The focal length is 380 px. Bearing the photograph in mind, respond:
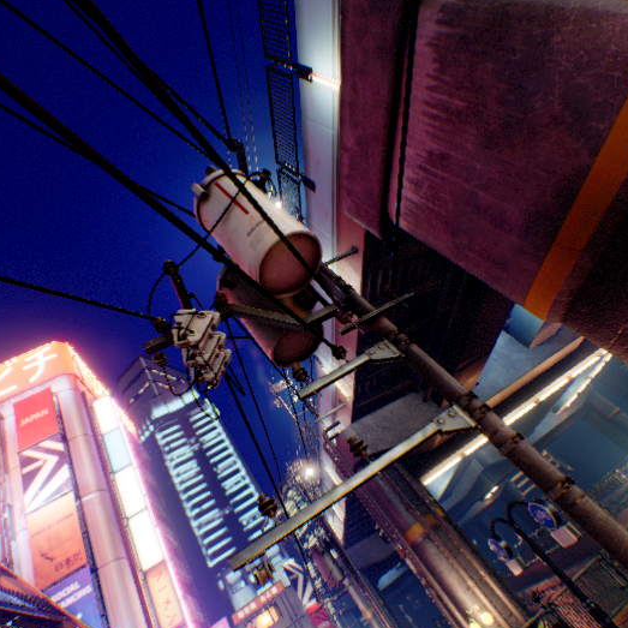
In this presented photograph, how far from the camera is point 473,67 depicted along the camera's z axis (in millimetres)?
4726

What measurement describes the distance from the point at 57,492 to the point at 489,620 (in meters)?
23.1

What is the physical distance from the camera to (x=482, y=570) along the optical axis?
39.7 feet

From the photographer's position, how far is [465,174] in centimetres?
539

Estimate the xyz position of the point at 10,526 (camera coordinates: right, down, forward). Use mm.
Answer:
(-16848, 11788, 19654)

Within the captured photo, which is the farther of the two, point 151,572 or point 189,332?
point 151,572

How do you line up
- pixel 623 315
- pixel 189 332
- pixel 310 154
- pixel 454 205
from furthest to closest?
pixel 310 154 > pixel 454 205 > pixel 623 315 > pixel 189 332

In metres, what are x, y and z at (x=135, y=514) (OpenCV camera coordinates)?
(-11.38, 12.75, 23.00)

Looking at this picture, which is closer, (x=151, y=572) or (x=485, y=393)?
(x=485, y=393)

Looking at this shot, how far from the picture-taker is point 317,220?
1085 cm

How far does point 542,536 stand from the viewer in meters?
38.5

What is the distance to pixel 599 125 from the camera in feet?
12.9

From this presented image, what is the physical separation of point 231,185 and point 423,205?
3233 mm

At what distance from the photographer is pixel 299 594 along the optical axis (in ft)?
129

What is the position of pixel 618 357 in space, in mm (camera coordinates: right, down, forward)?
(3616, 534, 4769)

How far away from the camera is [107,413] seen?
92.4 ft

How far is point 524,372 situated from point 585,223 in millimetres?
14604

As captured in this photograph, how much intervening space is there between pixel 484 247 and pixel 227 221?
362cm

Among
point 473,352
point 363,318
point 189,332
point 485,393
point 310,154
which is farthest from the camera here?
point 485,393

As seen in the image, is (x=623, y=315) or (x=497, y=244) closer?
(x=623, y=315)

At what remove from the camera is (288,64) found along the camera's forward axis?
28.8 feet

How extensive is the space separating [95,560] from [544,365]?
25.3 metres

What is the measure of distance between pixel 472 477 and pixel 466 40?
38.0 m
